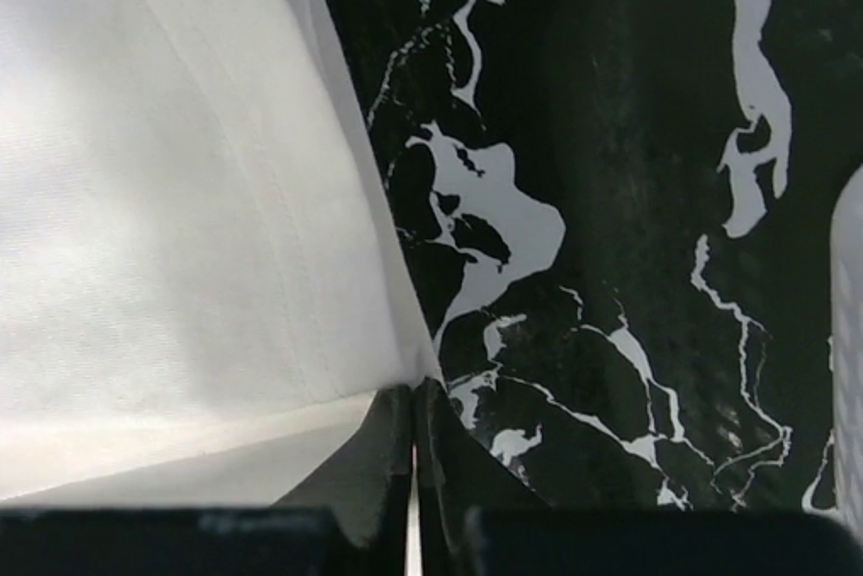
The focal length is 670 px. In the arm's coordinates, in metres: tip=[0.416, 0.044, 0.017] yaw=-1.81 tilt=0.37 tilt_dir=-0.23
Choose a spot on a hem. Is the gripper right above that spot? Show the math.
Hem: at (316, 199)
Spot straight below the gripper: (413, 387)
Offset right in the image ≈ -0.018 m
Offset up in the image ≈ 0.045 m
Image right, in the arm's axes = (cos(yaw), sin(yaw)) = (cos(-1.81), sin(-1.81)) = (-0.237, -0.972)
Image up, in the arm's axes = (-sin(yaw), cos(yaw)) = (0.972, -0.237)
Move = offset right × image right + offset up × image up = -0.018 × (-0.237, -0.972) + 0.045 × (0.972, -0.237) = (0.048, 0.007) m
Target = tip + move = (0.416, 0.044) + (0.048, 0.007) = (0.464, 0.051) m
Distance to move = √(0.048² + 0.007²) = 0.049 m
Lined up (within 0.02 m)? 0.049 ≥ 0.02, so no
